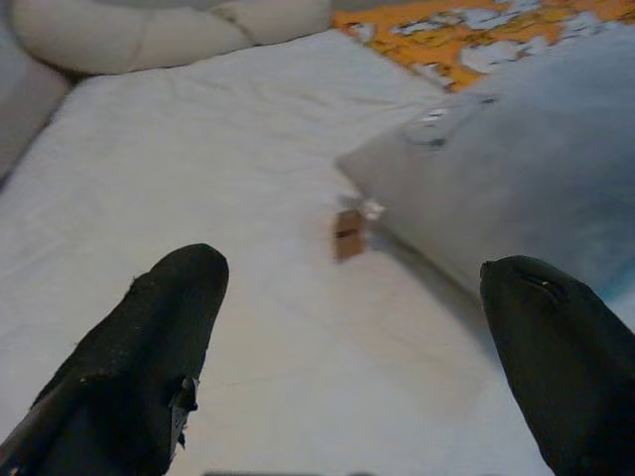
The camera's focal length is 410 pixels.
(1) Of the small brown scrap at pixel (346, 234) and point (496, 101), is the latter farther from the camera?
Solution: no
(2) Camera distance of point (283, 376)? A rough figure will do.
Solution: 313 millimetres
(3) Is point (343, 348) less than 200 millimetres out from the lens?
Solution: no
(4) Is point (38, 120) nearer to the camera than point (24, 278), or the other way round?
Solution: point (24, 278)
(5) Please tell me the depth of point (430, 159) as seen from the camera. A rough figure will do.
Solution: 330 millimetres
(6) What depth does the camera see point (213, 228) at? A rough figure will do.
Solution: 464 millimetres
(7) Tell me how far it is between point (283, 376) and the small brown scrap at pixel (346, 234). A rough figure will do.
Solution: 147 millimetres
